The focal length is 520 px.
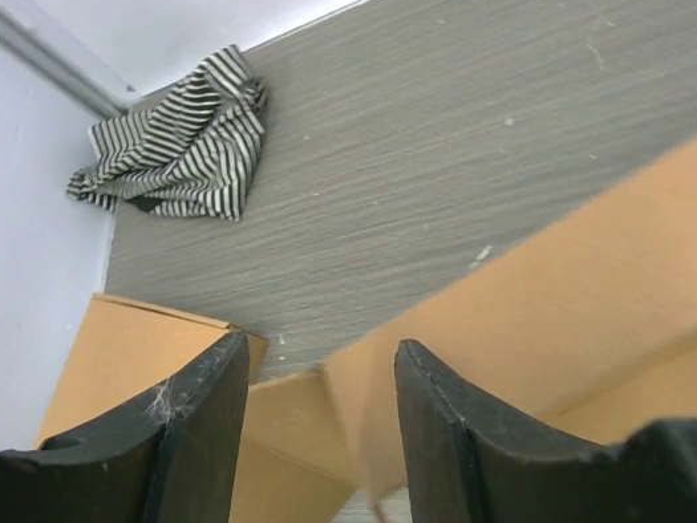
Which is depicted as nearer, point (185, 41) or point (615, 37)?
point (615, 37)

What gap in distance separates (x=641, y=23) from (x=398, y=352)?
1.407ft

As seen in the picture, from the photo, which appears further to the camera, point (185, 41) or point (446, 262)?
point (185, 41)

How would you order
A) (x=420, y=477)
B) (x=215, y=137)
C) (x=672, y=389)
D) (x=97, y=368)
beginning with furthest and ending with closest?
(x=215, y=137)
(x=97, y=368)
(x=672, y=389)
(x=420, y=477)

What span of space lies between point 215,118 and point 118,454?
0.54 metres

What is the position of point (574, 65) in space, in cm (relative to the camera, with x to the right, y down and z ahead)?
(18.7, -16.3, 44.5)

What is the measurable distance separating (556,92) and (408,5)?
0.658 feet

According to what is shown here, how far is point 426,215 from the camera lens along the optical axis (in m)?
0.45

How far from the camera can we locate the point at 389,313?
0.43 metres

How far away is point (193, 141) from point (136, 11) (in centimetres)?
17.3

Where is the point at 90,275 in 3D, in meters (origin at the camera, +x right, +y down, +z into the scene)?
(-0.333, 0.018, 0.655)

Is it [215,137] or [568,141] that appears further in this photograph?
[215,137]

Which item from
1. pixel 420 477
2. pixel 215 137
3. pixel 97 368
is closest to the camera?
pixel 420 477

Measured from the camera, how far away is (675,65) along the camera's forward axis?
40.9 centimetres

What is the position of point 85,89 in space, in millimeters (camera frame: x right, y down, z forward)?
(-353, -231, 688)

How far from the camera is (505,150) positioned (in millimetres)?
443

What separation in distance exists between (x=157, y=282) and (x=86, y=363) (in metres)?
0.12

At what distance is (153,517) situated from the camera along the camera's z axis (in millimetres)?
68

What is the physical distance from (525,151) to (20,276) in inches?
21.33

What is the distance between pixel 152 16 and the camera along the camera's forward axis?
24.11 inches

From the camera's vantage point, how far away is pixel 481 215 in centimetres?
42.9

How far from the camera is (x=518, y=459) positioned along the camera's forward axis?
5.6 cm

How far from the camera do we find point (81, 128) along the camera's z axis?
2.275 feet
